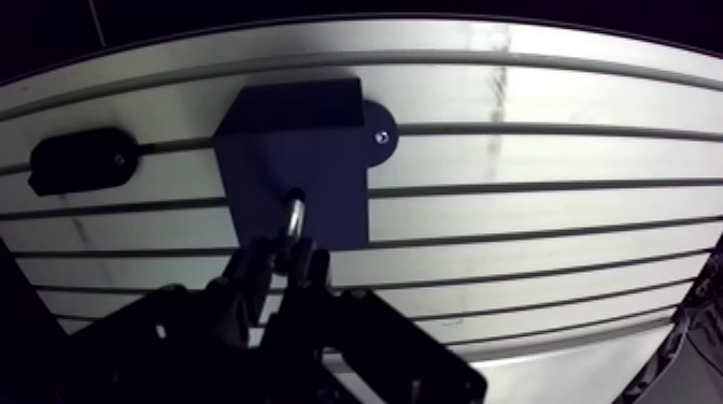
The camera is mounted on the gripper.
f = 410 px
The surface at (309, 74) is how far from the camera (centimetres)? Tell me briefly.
Approximately 24.1 centimetres.
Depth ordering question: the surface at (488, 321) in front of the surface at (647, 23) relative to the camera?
Nope.
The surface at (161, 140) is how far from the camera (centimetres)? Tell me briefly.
Roughly 26.2 centimetres.
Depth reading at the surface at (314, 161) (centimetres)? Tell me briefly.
Approximately 19.8 centimetres.
